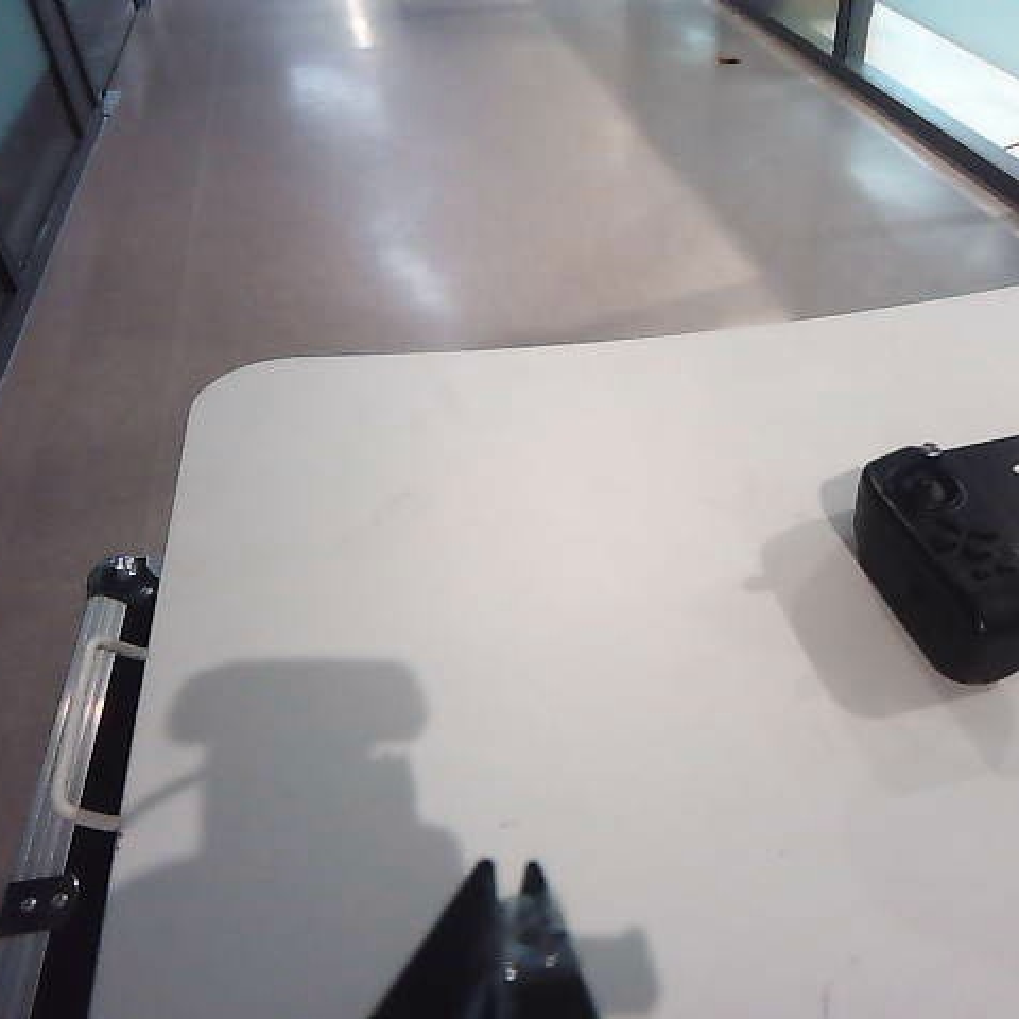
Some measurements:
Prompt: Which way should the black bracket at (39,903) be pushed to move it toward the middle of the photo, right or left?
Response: right

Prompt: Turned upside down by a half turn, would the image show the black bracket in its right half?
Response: yes

